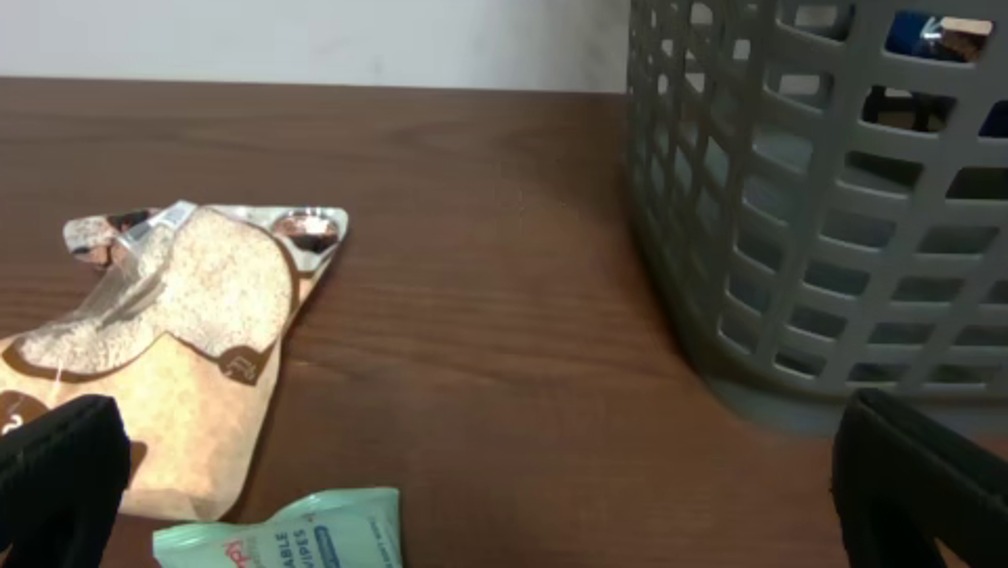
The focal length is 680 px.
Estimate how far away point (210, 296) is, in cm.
33.6
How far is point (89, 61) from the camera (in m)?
0.612
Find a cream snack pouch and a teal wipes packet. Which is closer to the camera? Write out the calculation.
Cream snack pouch: at (164, 344), depth ≈ 30.9 cm
Teal wipes packet: at (332, 533), depth ≈ 22.6 cm
Depths: 22.6 < 30.9
Closer: teal wipes packet
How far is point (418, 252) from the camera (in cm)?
41.1
